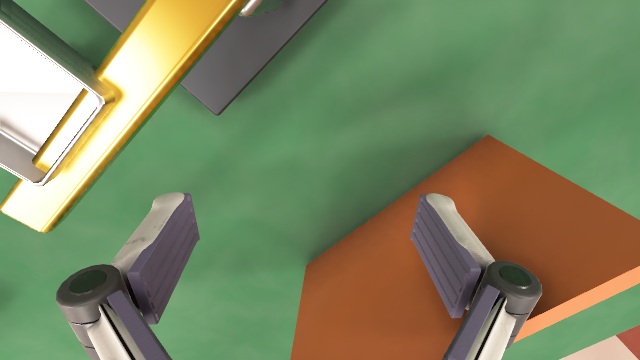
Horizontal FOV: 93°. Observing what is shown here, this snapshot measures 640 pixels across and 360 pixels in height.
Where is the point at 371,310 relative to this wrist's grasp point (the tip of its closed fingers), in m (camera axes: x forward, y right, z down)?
(0.015, 0.031, 0.049)

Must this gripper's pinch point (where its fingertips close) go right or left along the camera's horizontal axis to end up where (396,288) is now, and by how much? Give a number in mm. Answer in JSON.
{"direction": "right", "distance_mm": 43}

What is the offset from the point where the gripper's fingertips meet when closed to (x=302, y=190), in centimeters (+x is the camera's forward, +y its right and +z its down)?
(7.7, -0.7, -0.8)

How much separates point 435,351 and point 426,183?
0.372 ft

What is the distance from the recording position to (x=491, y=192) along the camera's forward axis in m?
0.152

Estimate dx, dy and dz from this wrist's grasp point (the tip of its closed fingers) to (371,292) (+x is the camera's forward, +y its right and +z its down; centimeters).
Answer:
(2.5, 3.3, 4.4)

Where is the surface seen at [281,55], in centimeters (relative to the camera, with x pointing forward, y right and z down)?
(16.8, -2.1, -6.9)

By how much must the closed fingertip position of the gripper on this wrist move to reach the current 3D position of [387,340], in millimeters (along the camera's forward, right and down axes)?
(-5, 34, 53)

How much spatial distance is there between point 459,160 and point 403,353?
0.124 metres

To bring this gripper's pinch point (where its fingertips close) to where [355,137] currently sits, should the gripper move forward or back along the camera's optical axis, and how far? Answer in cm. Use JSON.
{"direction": "forward", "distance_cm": 5.9}

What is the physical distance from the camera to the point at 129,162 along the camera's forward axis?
0.195 meters

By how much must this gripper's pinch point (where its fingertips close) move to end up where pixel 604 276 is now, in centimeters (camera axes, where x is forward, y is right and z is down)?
(-4.5, 9.0, 1.3)

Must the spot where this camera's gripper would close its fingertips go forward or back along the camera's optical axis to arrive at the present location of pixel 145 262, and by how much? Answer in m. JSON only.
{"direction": "back", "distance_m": 0.043}

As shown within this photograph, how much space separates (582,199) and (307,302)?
15.5cm

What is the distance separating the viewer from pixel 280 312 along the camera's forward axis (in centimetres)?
27.6

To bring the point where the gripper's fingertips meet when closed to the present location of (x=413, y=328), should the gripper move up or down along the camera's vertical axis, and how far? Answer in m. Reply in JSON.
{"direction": "down", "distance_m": 0.045}

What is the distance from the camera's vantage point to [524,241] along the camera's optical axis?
0.388 ft

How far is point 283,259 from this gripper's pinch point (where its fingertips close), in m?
0.121

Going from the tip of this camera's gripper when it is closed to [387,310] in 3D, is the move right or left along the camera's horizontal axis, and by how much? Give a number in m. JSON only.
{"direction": "right", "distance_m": 0.037}

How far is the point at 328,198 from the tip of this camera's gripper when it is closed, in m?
0.082
